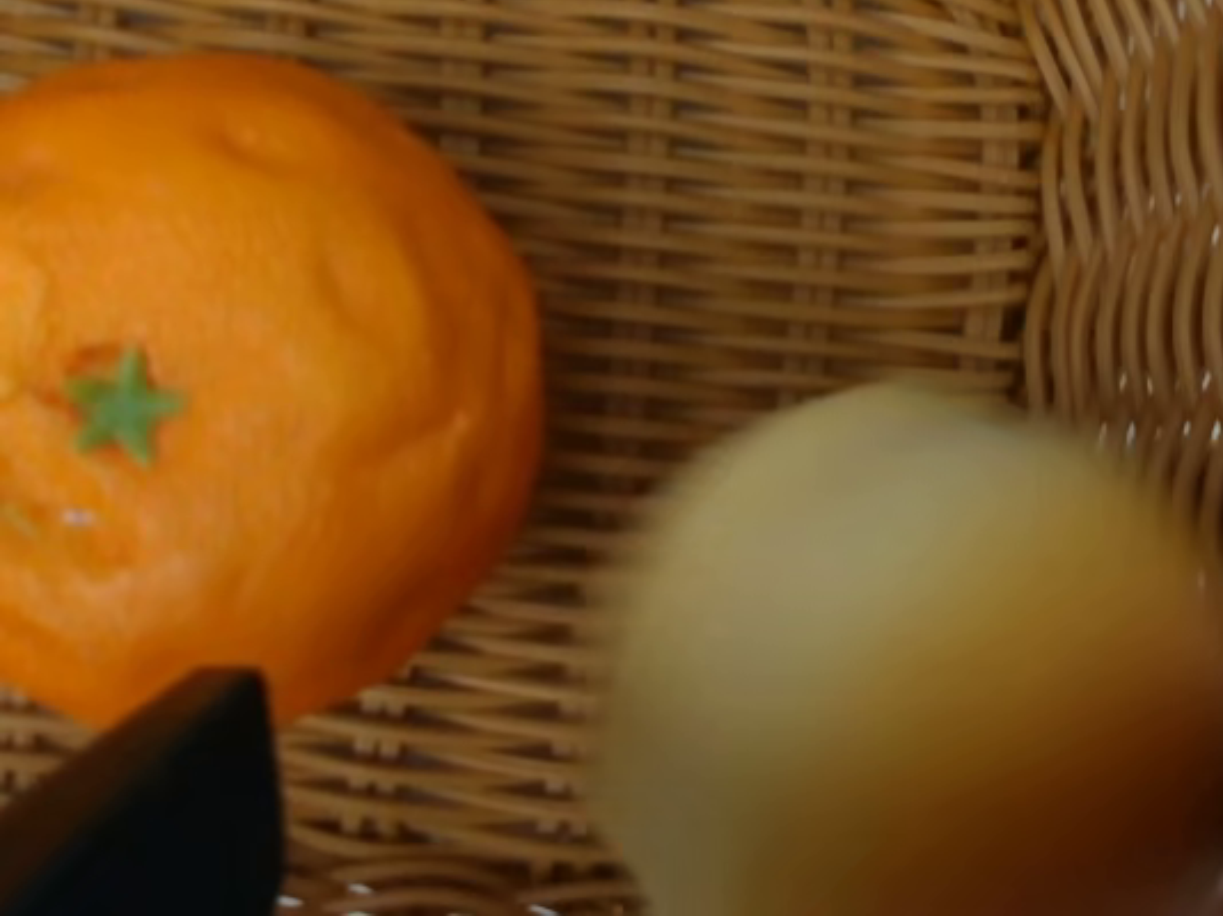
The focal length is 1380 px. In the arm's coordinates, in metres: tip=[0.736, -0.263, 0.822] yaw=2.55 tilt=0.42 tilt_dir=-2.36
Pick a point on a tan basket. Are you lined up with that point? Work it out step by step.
Tan basket: at (750, 161)
Where the gripper would land: (763, 696)
Gap right in the image ≈ 0.007 m
Gap up in the image ≈ 0.065 m
Image right, in the arm's axes = (cos(yaw), sin(yaw)) = (cos(2.55), sin(2.55)) = (-0.830, 0.558)
Image up, in the arm's axes = (-sin(yaw), cos(yaw)) = (-0.558, -0.830)
Move = gap right × image right + gap up × image up = 0.007 × (-0.830, 0.558) + 0.065 × (-0.558, -0.830) = (-0.042, -0.050) m
Goal = tip + move = (0.736, -0.263) + (-0.042, -0.050) = (0.694, -0.313) m
Length of the move = √((-0.042)² + (-0.050)²) = 0.065 m
Lined up (within 0.02 m)? 0.065 ≥ 0.02, so no
